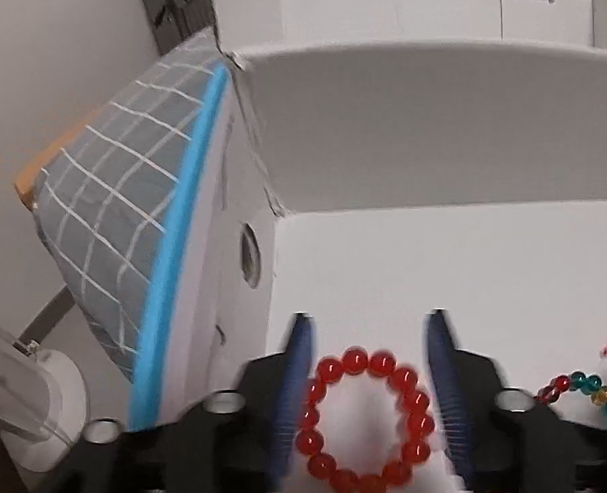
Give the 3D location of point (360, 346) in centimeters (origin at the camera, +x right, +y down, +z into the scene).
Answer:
(3.0, 5.5, 22.1)

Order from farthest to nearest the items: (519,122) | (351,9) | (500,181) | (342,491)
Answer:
(351,9) → (500,181) → (519,122) → (342,491)

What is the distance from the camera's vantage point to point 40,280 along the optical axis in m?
0.86

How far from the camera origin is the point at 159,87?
1.248 ft

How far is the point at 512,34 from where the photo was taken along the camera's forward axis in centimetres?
35.1

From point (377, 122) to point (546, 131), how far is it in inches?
3.98

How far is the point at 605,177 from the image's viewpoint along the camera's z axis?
0.745 ft

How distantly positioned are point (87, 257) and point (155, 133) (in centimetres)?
11.9

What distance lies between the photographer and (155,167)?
12.24 inches

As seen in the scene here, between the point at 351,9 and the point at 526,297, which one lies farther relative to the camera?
the point at 351,9

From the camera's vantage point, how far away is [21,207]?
0.75 m

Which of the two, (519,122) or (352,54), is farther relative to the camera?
(519,122)

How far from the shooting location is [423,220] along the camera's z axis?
10.21 inches

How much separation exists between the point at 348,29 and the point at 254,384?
1.233 ft

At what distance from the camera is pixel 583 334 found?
0.20 metres

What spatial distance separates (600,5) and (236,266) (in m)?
0.46

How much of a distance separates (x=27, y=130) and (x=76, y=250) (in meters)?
0.58

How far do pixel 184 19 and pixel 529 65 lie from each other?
65.0 cm

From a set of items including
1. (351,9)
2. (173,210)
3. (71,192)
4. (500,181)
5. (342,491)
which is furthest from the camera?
(351,9)

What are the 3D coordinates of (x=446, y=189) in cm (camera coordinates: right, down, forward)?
(9.0, -3.6, 25.0)

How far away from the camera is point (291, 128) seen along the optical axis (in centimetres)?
21.7

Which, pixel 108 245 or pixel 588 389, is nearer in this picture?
pixel 588 389

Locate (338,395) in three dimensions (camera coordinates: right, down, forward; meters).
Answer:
(0.016, 0.078, 0.208)
